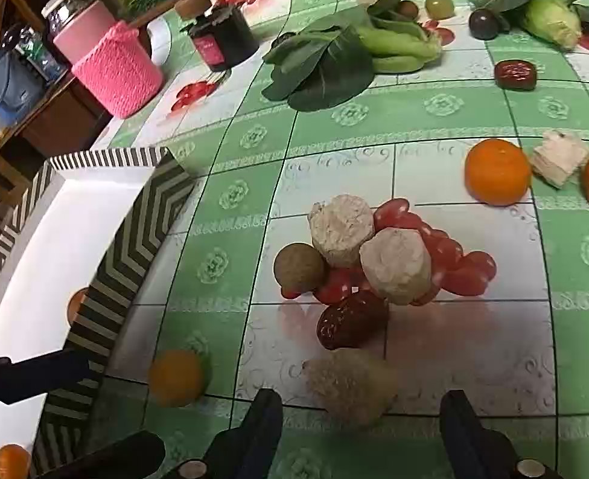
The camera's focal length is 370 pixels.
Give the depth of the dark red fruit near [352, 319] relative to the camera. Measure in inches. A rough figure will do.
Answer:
5
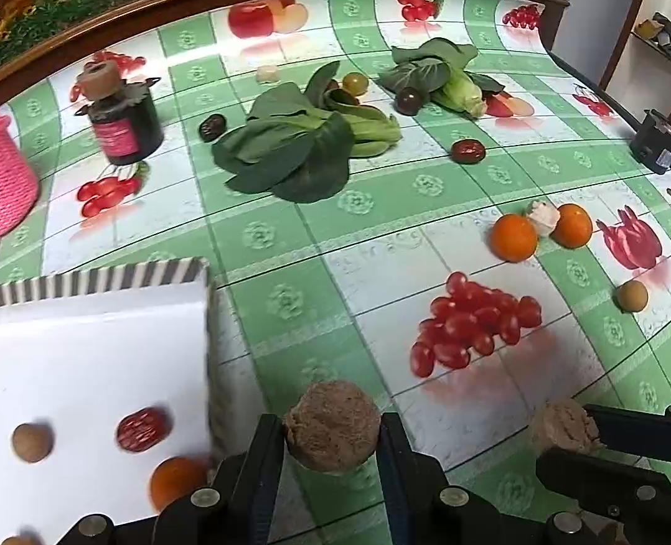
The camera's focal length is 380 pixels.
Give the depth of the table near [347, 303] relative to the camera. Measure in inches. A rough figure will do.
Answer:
8
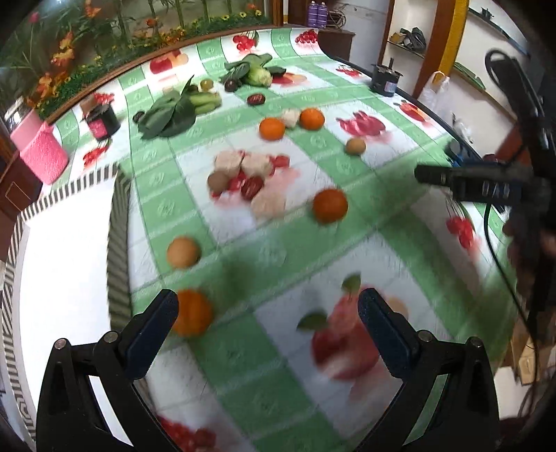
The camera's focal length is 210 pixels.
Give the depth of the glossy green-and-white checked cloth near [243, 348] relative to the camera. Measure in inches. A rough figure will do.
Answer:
6
